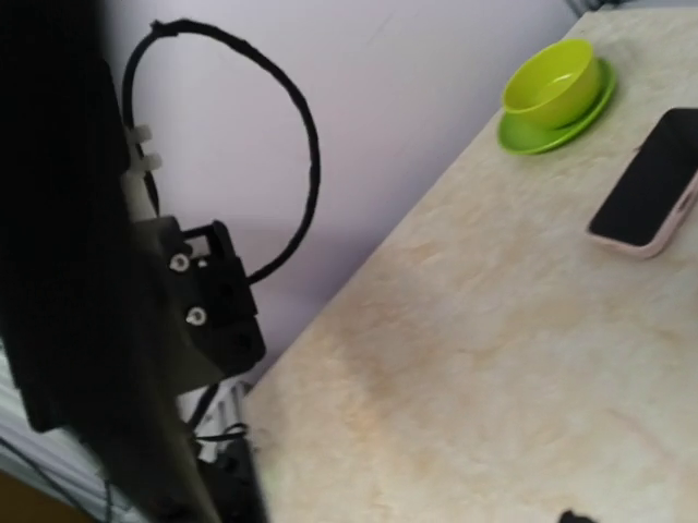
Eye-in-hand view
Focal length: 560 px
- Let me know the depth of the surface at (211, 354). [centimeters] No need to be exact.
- The camera is 21 centimetres from the surface at (211, 354).
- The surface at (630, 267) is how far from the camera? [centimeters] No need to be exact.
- Around 39 centimetres.
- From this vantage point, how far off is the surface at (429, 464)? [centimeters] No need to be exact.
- Its depth is about 42 centimetres.
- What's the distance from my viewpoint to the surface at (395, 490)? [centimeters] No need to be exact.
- The surface at (395, 490) sits about 43 centimetres away.
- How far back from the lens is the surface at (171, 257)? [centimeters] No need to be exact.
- The surface at (171, 257) sits about 20 centimetres away.
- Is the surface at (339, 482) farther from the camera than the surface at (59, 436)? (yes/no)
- no
